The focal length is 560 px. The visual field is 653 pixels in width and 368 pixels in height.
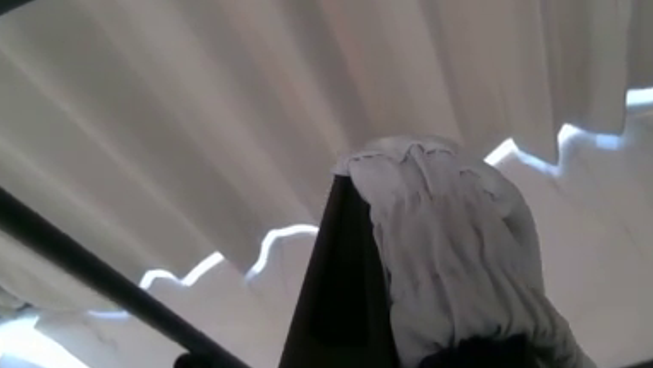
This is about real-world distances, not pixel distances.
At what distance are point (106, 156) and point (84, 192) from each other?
0.429ft

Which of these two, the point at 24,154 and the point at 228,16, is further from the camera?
the point at 24,154

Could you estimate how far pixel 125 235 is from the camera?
1398 mm

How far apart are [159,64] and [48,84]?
20.0cm

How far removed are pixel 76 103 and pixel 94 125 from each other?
5.8 cm

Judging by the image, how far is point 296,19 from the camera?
0.985 meters

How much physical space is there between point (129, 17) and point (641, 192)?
3.724 ft

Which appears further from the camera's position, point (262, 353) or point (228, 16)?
point (262, 353)

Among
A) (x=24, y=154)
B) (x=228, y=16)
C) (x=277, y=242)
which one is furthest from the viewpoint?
(x=277, y=242)

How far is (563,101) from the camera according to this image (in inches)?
49.22

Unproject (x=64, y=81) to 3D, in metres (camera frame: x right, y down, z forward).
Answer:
(-0.476, -0.187, 1.014)

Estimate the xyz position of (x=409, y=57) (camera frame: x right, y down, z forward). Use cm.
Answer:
(16.9, -25.4, 111.6)

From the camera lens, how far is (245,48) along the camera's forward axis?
103.7cm

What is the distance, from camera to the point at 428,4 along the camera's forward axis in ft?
3.349

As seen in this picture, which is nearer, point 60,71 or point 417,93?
point 60,71

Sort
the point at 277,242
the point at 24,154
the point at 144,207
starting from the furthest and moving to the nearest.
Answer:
the point at 277,242 > the point at 144,207 > the point at 24,154

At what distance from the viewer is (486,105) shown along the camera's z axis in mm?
1262

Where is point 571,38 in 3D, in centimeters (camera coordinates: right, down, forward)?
(50.4, -29.8, 112.7)

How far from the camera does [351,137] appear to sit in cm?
121.3

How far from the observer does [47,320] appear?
165.6 centimetres

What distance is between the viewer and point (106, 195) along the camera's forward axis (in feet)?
4.187

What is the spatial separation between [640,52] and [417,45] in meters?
0.525

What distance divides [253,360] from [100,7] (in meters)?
0.865
